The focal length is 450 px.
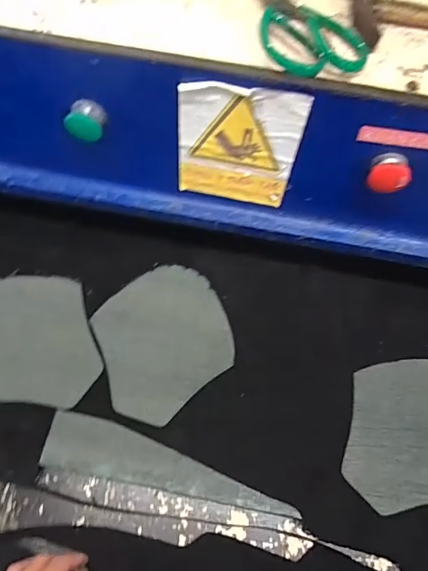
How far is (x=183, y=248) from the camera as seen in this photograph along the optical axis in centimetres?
69.1

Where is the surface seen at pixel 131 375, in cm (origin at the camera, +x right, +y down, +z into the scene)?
(-11.2, 12.1, 59.9)

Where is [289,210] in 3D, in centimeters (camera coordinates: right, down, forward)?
(9.4, -9.4, 56.9)

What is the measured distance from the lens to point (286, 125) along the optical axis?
457 millimetres

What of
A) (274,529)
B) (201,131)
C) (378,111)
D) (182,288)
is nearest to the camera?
(378,111)

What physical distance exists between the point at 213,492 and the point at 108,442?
0.491ft

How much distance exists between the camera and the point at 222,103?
44.8 centimetres

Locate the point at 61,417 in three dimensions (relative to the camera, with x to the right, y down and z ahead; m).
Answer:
(-0.199, 0.173, 0.580)

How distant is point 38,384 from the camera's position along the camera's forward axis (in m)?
0.596

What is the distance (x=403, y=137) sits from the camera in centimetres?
44.8

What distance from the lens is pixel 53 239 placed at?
2.175 ft

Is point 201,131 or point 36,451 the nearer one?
point 201,131

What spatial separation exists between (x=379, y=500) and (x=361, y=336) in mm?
218

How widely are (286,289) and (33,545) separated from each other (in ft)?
1.561

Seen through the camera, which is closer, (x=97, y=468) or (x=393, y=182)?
(x=393, y=182)

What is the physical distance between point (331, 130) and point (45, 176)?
1.186 feet

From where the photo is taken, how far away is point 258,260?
0.684 metres

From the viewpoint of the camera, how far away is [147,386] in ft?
1.938

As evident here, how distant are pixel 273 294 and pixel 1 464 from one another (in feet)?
1.434

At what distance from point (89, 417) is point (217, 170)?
1.169ft

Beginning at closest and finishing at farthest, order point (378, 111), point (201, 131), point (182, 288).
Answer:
point (378, 111), point (201, 131), point (182, 288)

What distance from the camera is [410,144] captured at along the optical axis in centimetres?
45.2

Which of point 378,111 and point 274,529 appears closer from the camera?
point 378,111
